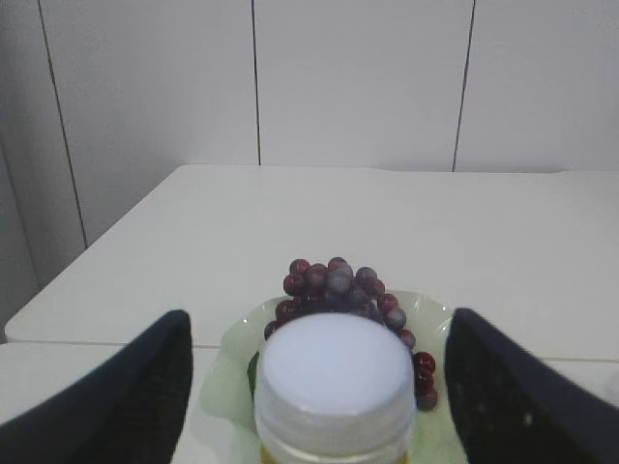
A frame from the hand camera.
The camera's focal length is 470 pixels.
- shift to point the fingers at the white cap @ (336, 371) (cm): right: 0.4; down: 0.4
